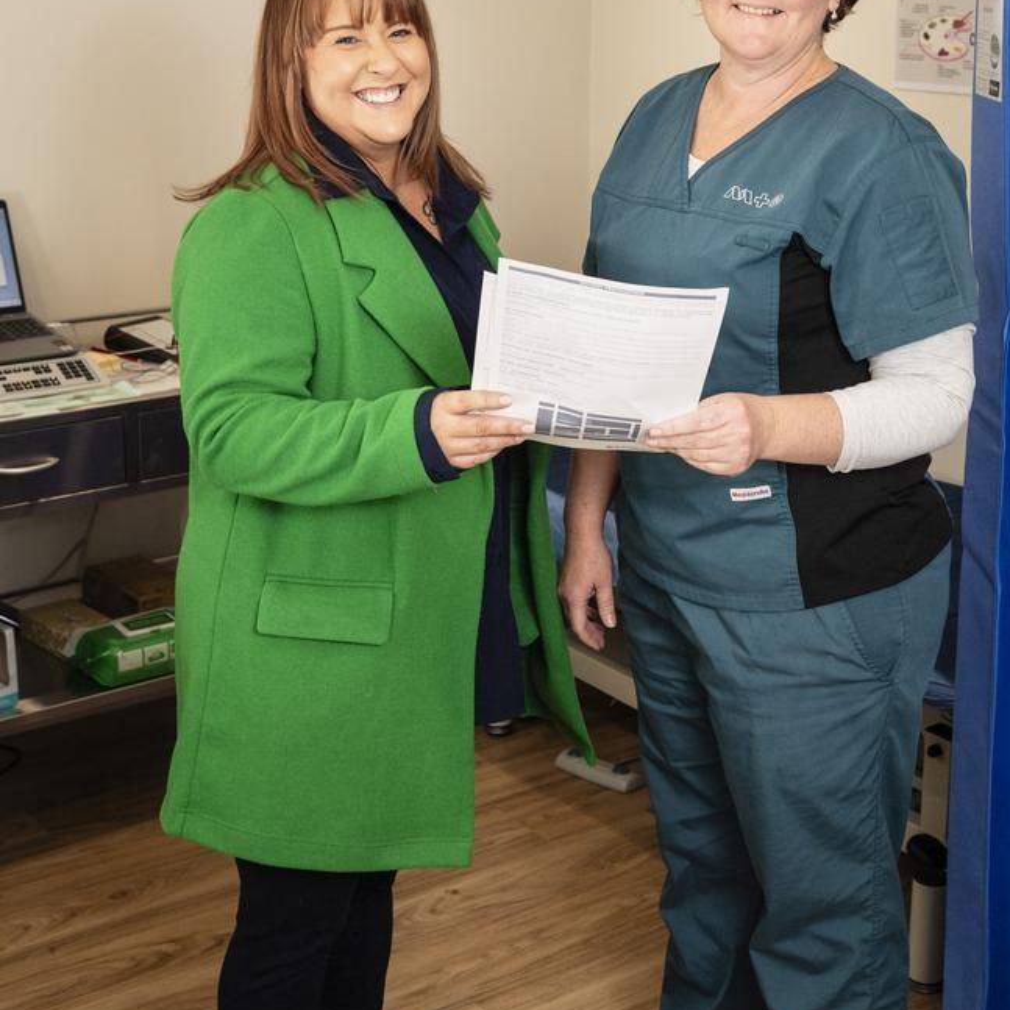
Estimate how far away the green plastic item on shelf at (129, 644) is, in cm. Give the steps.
Opposite edges: (72, 663), (174, 639)
True size ≈ 17.6 cm
Size in the image = √((174 - 72)² + (663 - 639)²) = 105 px
Focal length ≈ 1750 px
Depth = focal length · true size / size in the image = 1750 · 17.6 / 105 = 293.3 cm
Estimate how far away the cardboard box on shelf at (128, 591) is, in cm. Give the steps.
Opposite edges: (81, 593), (175, 578)
True size ≈ 16.8 cm
Size in the image = √((175 - 81)² + (593 - 578)²) = 95 px
Depth = focal length · true size / size in the image = 1750 · 16.8 / 95 = 309.5 cm
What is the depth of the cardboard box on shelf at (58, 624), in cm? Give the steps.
Opposite edges: (18, 623), (110, 623)
True size ≈ 15.6 cm
Size in the image = 110 - 18 = 92 px
Depth = focal length · true size / size in the image = 1750 · 15.6 / 92 = 296.7 cm
